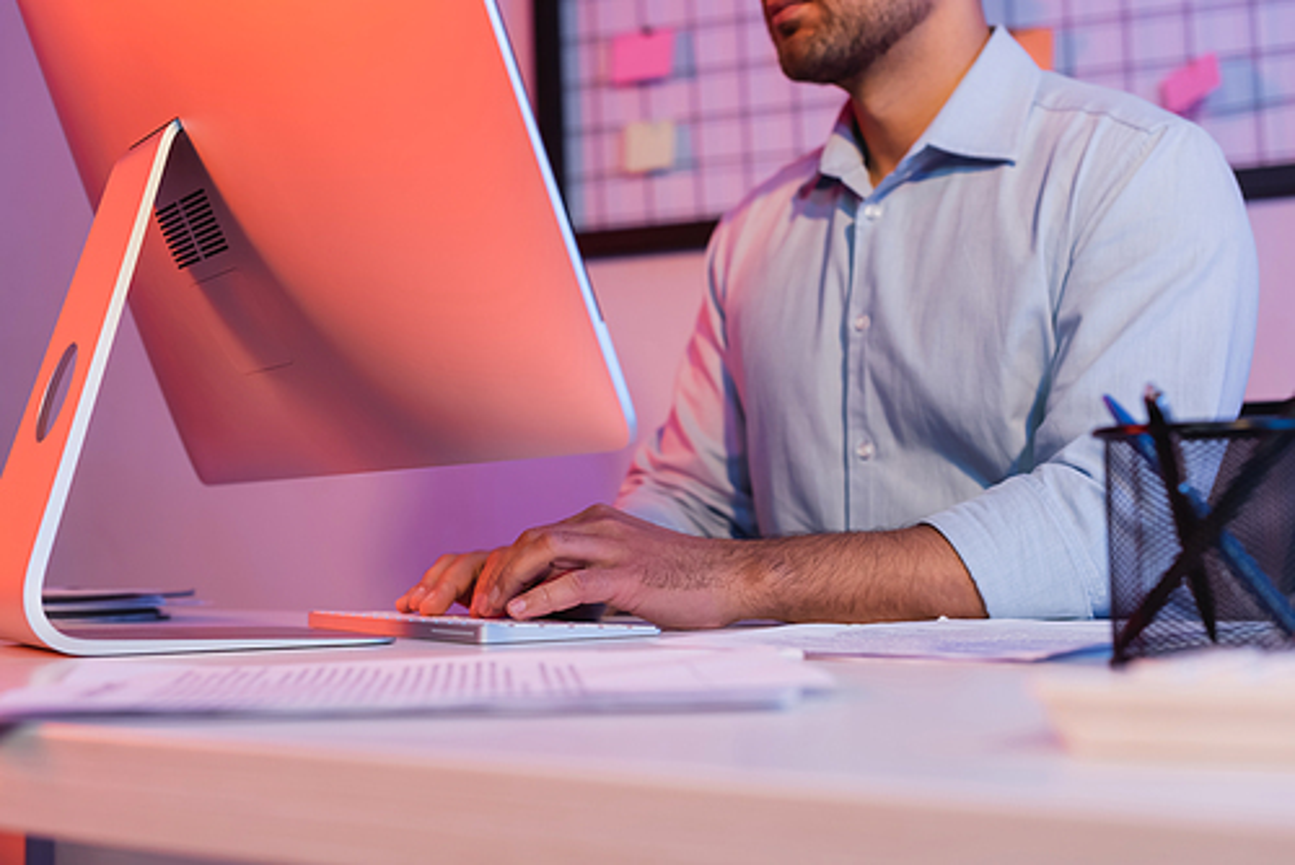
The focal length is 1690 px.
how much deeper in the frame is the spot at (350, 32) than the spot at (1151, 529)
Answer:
16.5 cm
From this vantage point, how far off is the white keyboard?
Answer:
90.6 cm
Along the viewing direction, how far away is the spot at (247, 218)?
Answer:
102.4 cm
